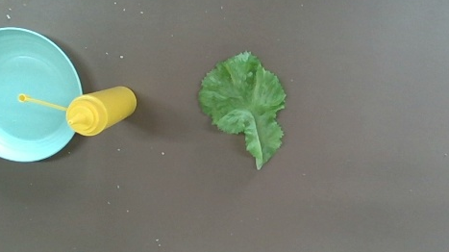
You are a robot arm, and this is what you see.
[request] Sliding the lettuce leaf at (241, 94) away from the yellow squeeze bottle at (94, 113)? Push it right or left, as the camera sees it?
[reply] Right
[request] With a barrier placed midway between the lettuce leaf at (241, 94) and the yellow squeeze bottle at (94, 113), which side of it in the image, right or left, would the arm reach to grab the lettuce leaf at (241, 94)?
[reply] Right
